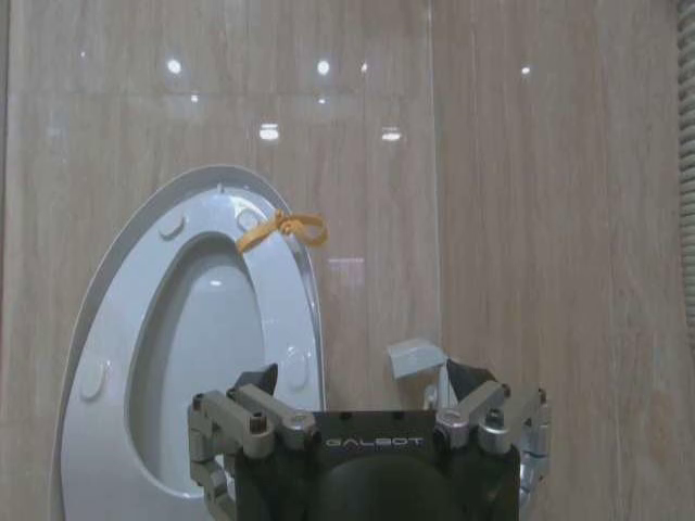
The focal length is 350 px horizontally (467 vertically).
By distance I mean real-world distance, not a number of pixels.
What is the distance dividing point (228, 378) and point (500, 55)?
2.030 feet

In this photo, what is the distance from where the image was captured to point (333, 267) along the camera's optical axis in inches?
36.22

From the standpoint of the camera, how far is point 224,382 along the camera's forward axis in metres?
0.577

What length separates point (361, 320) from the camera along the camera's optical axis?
0.914 m

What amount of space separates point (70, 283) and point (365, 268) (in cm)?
73.6

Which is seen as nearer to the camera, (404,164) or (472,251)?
(472,251)

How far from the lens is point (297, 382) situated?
51.7 centimetres

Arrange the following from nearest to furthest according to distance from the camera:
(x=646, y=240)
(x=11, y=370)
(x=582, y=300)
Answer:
(x=646, y=240)
(x=582, y=300)
(x=11, y=370)

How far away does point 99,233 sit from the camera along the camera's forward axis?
0.873 metres

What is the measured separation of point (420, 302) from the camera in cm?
92.8

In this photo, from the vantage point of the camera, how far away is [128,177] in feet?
2.928

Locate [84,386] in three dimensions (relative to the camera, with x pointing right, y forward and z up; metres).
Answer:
(-0.403, 0.523, -0.140)

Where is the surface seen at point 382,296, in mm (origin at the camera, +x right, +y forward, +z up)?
(85, 922, -64)

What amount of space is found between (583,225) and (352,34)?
0.758m

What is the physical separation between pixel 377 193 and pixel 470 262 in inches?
12.29

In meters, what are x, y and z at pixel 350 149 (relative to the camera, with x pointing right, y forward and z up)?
(-0.001, 0.945, 0.233)

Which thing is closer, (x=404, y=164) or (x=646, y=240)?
(x=646, y=240)

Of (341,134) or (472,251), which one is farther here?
(341,134)

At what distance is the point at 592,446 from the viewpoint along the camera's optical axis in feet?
1.298

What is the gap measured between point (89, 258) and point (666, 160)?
1.087 meters

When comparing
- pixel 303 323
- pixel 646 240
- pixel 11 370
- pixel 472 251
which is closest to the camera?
pixel 646 240

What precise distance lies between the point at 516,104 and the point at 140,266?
2.149ft

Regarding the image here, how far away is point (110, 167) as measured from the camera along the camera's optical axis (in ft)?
2.924
